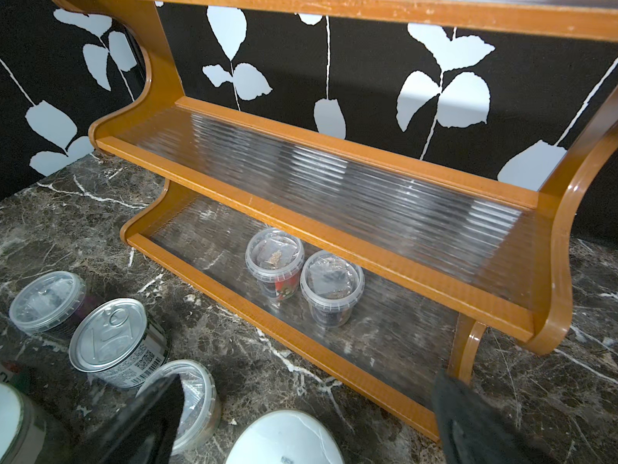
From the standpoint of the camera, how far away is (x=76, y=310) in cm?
29.4

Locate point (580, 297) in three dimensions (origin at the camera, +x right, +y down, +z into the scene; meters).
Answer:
(0.360, 0.082, 0.350)

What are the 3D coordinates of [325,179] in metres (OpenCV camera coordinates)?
(0.017, -0.051, 0.274)

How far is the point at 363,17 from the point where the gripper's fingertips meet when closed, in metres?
0.16

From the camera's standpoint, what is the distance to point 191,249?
41.4 centimetres

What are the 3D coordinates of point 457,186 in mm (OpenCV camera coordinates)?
(144, -40, 257)

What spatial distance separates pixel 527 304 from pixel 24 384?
49.2 centimetres

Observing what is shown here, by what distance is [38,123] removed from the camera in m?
0.56

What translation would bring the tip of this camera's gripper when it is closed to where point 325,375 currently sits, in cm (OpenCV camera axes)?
(2.0, 10.0, 19.9)

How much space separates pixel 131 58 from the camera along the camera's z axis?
2.211 feet

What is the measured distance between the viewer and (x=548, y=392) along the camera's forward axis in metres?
0.28

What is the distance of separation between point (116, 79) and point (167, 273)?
575mm

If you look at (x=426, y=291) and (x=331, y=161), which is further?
(x=331, y=161)

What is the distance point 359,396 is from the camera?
10.98 inches

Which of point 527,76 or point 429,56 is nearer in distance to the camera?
point 527,76

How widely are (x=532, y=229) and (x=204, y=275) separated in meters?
0.36

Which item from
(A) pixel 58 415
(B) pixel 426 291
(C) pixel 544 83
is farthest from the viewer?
(C) pixel 544 83

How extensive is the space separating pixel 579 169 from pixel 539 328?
0.11m

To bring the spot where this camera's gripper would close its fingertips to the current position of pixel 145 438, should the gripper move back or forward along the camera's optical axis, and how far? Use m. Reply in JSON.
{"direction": "back", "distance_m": 0.021}

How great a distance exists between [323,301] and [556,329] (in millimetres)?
171

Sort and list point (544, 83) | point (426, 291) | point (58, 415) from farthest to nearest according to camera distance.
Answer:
point (544, 83) → point (58, 415) → point (426, 291)

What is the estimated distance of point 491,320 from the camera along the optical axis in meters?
0.17

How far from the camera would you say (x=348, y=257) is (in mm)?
206

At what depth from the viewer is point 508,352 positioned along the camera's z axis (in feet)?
1.00

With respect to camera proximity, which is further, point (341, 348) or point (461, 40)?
point (461, 40)

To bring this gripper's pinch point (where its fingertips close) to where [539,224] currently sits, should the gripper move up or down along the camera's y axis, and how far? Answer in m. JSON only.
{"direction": "up", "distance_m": 0.058}

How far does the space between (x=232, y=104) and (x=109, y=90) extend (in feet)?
1.04
